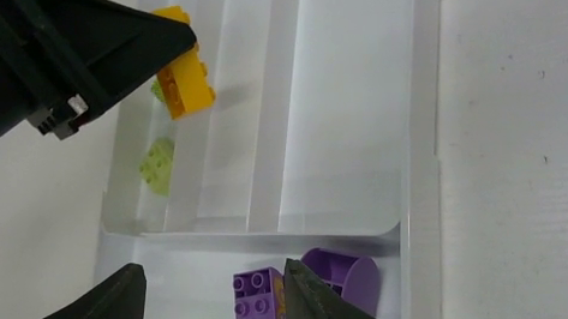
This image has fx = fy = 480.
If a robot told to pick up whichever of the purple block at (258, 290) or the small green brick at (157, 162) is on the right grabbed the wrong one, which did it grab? the small green brick
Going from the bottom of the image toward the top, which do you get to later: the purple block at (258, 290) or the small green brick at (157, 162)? the small green brick
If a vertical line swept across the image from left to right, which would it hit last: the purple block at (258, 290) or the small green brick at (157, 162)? the purple block
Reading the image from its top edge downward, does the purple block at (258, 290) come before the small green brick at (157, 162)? no
